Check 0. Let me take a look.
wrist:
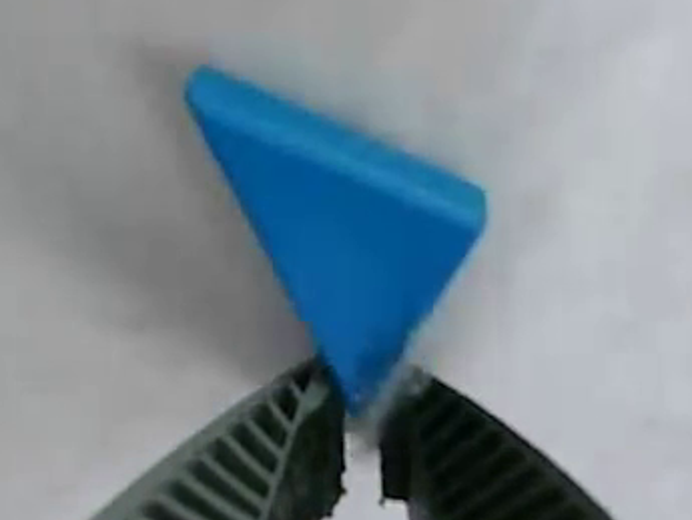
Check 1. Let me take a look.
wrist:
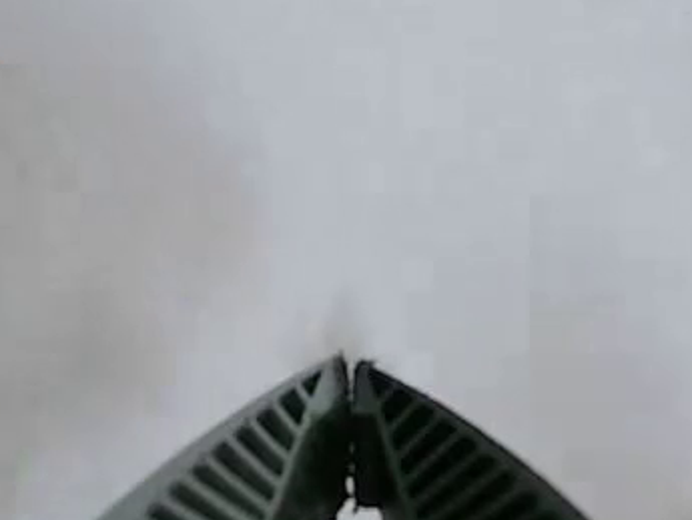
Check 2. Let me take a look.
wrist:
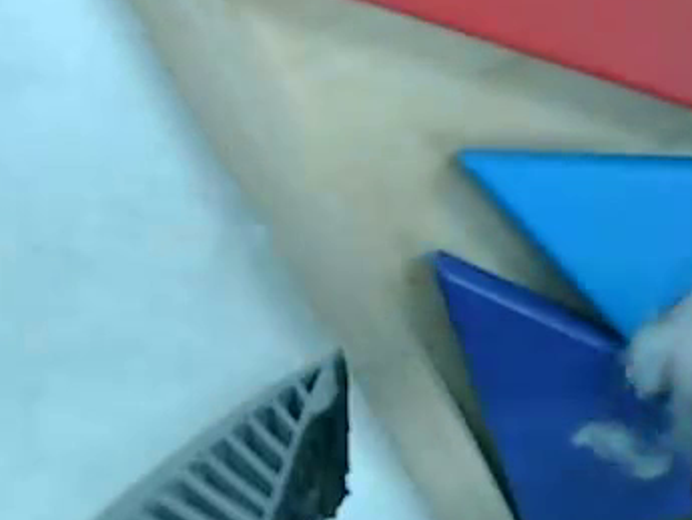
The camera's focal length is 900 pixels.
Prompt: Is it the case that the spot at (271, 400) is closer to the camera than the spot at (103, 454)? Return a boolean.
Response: true

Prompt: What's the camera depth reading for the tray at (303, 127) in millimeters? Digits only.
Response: 126

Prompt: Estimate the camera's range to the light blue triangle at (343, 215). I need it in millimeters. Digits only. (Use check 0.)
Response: 96

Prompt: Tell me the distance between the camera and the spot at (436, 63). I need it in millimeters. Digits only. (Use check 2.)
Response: 123

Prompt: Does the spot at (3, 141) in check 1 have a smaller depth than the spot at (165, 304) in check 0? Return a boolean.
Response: false

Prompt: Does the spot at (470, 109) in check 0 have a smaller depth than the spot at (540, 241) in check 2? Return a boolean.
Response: true

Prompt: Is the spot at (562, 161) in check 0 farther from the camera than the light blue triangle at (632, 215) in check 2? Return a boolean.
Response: false

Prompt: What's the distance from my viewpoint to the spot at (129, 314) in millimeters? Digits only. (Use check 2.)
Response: 138

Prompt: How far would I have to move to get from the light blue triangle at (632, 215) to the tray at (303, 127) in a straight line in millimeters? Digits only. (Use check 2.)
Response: 47

